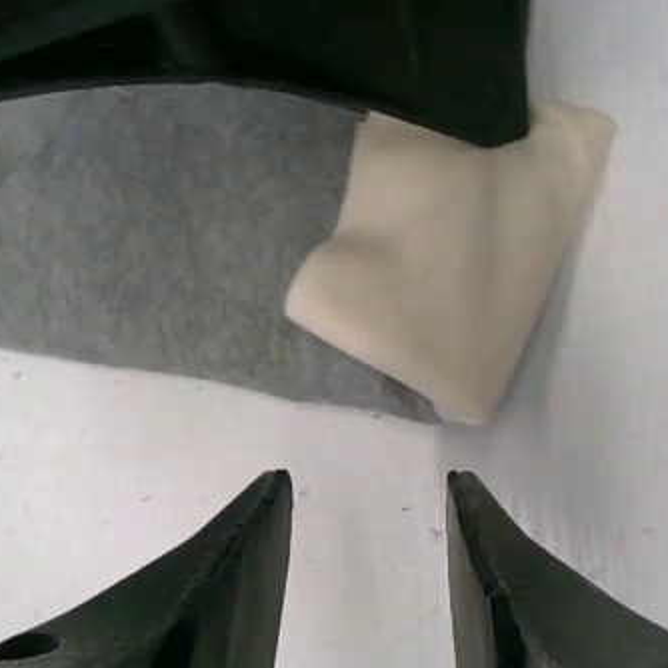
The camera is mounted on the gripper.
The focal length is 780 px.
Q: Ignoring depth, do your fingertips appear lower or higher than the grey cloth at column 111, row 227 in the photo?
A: lower
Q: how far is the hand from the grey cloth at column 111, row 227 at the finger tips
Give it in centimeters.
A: 12.7 cm
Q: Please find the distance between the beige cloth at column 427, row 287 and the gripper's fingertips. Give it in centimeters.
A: 5.6 cm
